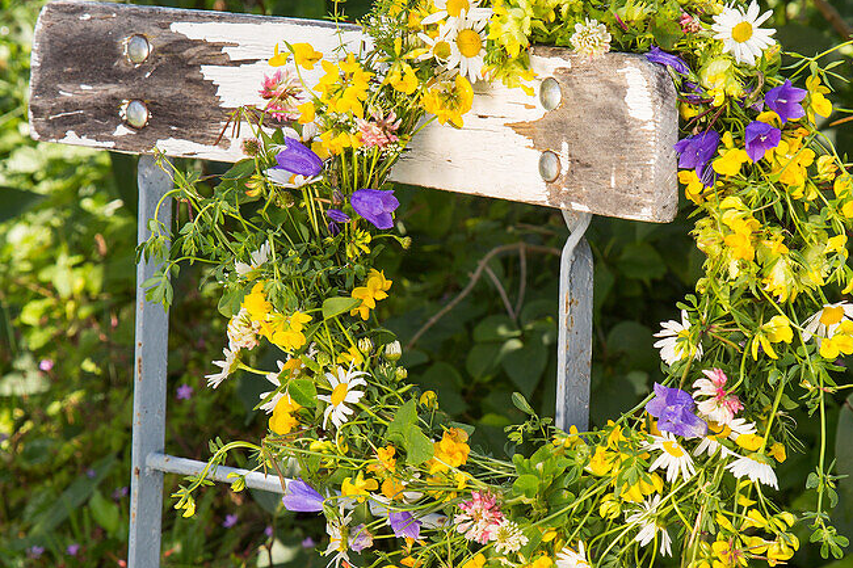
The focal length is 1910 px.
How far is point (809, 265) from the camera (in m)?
0.901
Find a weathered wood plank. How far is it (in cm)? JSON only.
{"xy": [477, 156], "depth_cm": 98.8}
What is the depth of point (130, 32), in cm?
109.3
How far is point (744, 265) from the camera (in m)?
0.904
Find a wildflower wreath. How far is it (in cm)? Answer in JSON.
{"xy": [707, 357], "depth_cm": 93.4}
